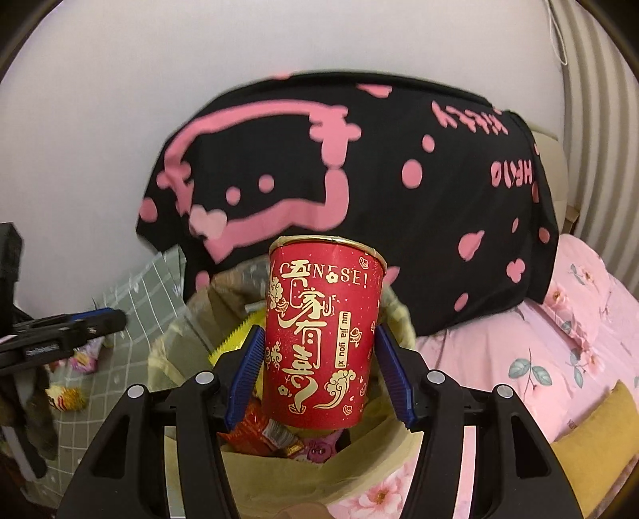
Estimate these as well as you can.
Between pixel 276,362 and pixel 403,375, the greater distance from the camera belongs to pixel 276,362.
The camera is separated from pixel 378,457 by 98 mm.
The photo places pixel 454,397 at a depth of 65 mm.
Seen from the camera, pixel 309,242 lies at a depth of 108 mm.
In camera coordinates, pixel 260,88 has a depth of 293 mm.
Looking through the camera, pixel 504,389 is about 63 mm away.
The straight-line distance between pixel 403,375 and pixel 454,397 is 22 mm.
